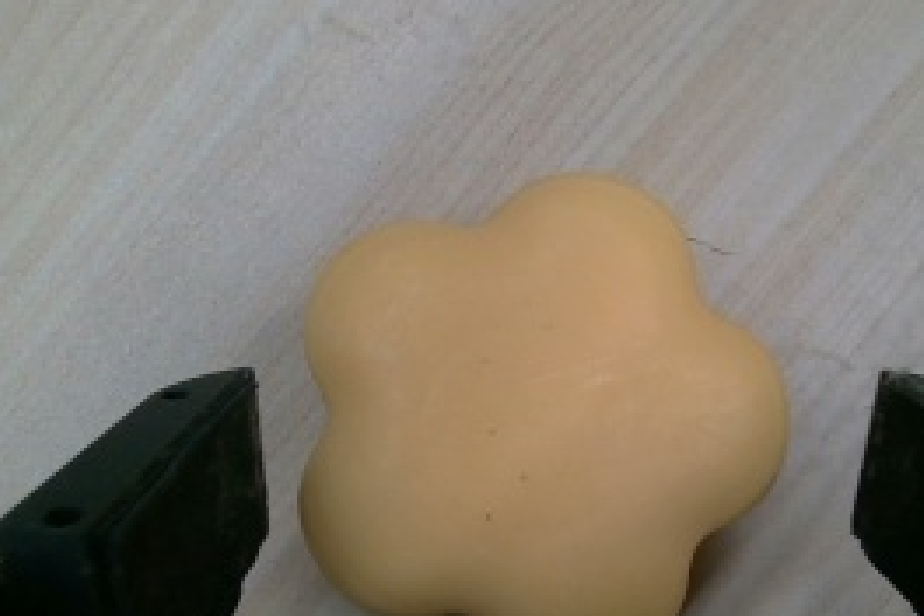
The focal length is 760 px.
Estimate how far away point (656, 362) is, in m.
0.092
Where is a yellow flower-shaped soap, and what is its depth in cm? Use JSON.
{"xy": [554, 439], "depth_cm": 9.1}
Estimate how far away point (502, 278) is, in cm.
9.3
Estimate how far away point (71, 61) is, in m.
0.123
